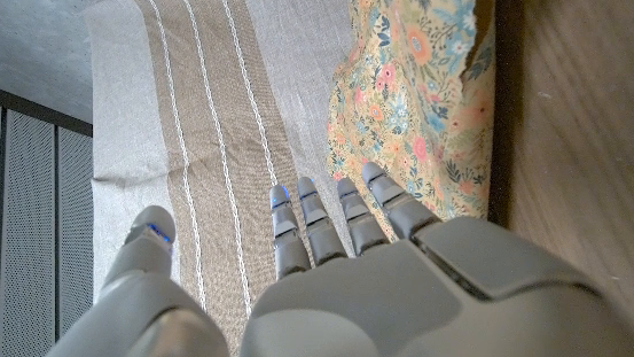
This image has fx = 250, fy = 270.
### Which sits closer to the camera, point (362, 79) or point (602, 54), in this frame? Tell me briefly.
Point (602, 54) is in front.

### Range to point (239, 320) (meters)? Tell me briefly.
Its depth is about 0.512 m.

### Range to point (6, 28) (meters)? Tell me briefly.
0.889 m or so.

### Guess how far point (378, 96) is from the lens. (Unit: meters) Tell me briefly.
It's about 0.290 m away.

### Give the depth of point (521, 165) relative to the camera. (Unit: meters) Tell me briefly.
About 0.169 m from the camera.

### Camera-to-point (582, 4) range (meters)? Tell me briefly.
I'd estimate 0.108 m.

